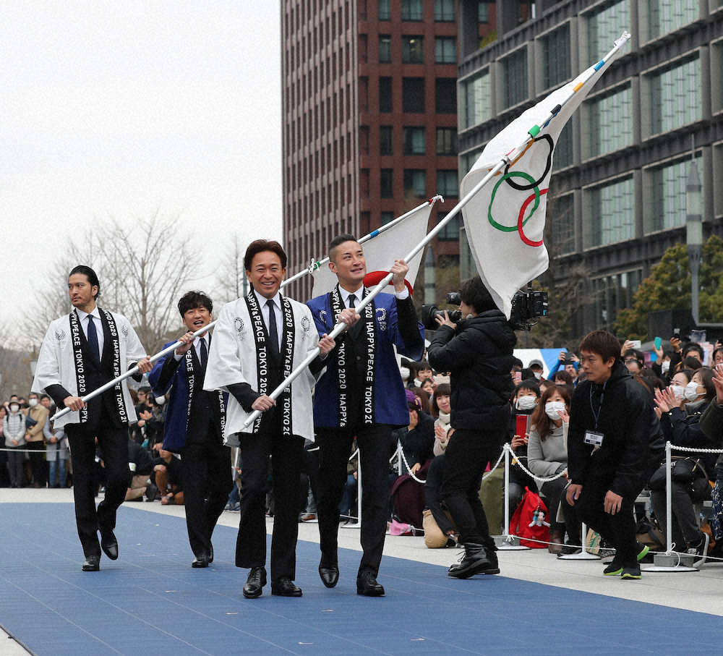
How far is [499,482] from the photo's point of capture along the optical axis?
1384 cm

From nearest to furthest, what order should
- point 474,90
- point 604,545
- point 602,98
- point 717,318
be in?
point 604,545, point 717,318, point 602,98, point 474,90

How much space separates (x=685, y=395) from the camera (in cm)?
1254

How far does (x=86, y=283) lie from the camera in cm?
1130

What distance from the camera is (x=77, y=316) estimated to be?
11266 millimetres

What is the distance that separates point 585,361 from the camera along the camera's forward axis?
10156mm

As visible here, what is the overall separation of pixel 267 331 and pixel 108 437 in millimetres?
2487

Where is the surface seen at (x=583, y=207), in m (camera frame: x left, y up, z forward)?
(-9.39, 5.12, 62.31)

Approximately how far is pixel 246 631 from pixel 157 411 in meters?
17.9

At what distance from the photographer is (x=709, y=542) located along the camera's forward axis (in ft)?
38.0

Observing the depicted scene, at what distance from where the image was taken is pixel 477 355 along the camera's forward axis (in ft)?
33.9

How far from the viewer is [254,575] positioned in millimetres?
9203

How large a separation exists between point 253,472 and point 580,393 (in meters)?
2.58

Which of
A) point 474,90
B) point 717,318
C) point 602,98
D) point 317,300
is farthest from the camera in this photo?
point 474,90

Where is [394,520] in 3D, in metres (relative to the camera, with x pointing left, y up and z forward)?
(-0.35, -2.06, 15.73)

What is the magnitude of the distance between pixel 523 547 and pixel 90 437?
14.5ft

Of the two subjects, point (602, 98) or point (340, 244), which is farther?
point (602, 98)

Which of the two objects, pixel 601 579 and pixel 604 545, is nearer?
pixel 601 579

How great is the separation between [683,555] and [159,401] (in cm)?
1079

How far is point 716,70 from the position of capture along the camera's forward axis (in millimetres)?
51156

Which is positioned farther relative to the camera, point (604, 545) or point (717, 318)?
point (717, 318)

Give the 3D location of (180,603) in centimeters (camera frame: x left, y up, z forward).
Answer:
(110, -168, 897)

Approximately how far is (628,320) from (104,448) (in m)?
39.2
